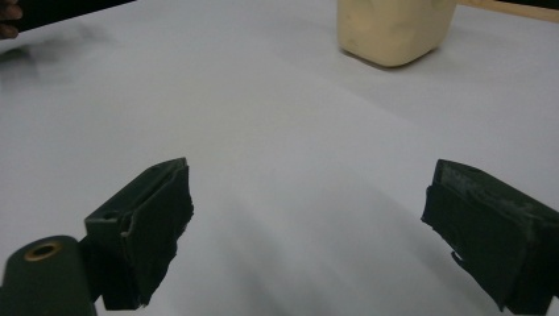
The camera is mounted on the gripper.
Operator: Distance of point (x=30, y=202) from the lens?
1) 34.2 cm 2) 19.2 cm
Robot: 2)
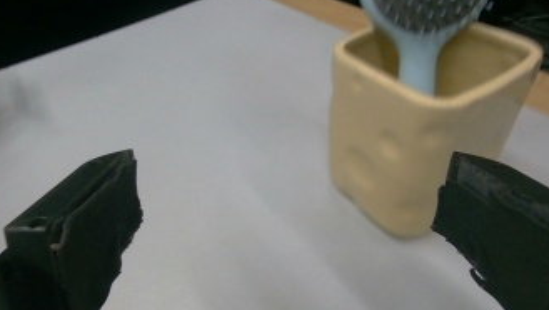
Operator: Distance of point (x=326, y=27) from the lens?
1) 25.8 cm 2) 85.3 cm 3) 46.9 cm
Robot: 3)
